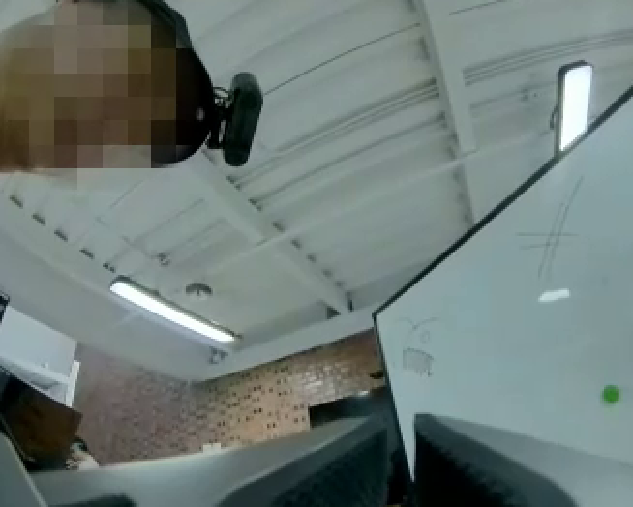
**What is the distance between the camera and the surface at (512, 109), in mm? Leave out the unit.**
1487

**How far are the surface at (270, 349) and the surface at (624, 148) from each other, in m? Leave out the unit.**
3.425

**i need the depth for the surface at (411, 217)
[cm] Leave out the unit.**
225.1

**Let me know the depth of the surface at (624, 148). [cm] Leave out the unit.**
33.9

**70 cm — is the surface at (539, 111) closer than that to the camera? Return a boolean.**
false

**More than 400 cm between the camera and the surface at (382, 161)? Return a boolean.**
false

